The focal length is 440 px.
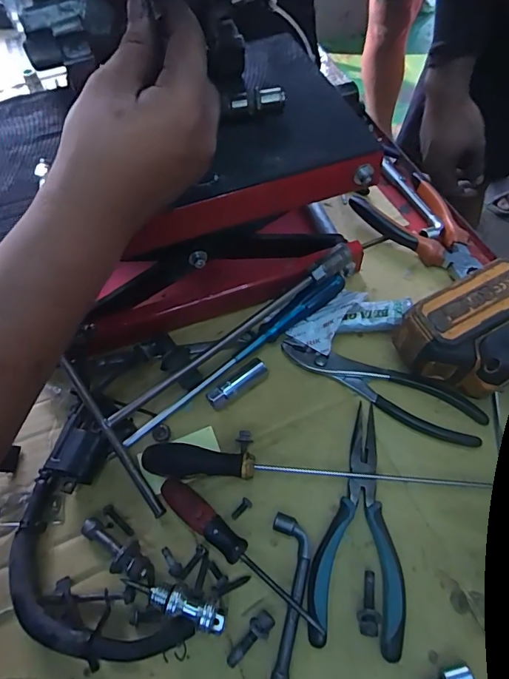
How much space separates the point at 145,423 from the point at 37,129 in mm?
294

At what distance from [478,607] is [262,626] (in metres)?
0.17

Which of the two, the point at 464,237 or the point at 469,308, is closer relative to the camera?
the point at 469,308

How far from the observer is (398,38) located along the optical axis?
3.830 feet

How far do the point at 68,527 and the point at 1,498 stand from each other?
6.8cm

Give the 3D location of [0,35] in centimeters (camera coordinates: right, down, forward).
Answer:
(-47.4, -56.8, 82.8)

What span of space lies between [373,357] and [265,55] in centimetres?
33.1

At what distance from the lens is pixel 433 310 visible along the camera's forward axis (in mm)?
366

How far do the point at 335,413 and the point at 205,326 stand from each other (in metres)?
0.17

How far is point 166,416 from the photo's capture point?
428 mm

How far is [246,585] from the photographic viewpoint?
0.36 meters

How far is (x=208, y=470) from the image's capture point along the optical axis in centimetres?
38.3

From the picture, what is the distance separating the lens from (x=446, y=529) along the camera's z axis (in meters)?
0.37

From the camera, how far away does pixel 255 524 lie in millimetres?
376

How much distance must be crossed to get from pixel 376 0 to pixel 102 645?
1.44m

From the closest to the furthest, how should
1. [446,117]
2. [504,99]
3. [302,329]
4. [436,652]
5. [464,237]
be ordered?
[436,652], [302,329], [464,237], [446,117], [504,99]

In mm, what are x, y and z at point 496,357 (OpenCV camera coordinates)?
(189, 14, 348)

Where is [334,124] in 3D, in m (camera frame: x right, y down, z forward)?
(0.070, -0.188, 0.388)

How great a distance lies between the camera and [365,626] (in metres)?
0.33

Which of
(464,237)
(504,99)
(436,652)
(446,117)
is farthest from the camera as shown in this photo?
(504,99)

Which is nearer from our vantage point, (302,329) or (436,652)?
(436,652)

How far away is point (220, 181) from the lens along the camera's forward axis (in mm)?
355

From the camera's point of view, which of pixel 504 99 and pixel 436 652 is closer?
pixel 436 652
